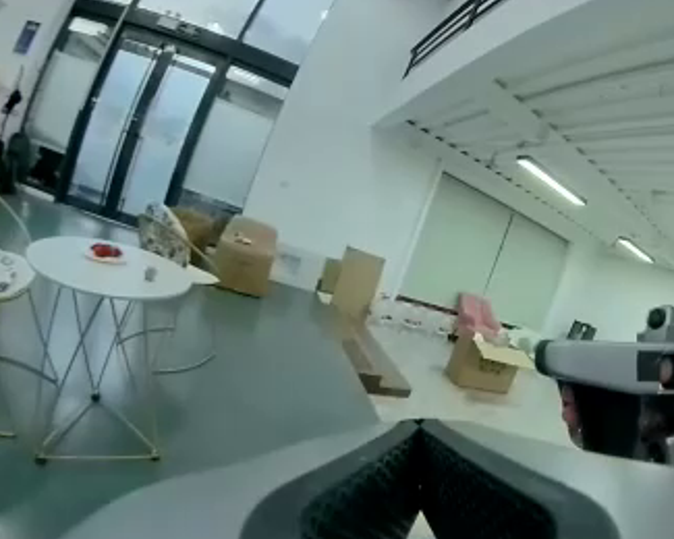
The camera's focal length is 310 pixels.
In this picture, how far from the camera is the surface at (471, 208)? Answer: 474.5cm
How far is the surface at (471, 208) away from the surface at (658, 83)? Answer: 360.9cm
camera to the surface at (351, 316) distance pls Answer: 438.2cm
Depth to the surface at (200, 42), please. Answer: 362.9cm
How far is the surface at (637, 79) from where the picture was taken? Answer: 124.5cm
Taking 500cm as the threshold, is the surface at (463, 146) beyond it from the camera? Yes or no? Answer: no
